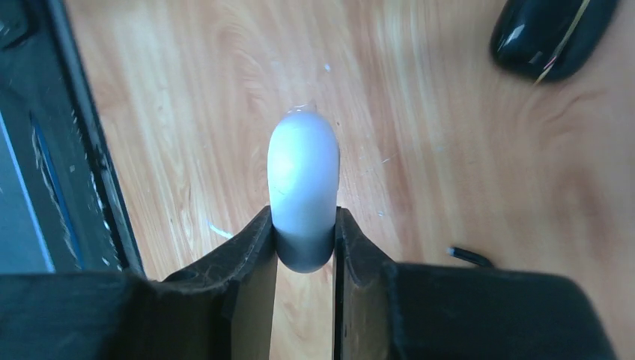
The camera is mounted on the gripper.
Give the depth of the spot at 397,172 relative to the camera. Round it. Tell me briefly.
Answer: Looks like 0.21 m.
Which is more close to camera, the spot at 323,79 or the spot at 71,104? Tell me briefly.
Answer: I'd say the spot at 323,79.
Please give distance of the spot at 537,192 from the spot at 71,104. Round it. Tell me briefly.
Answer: Roughly 0.41 m in a straight line.
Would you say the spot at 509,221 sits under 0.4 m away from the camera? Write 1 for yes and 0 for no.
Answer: 1
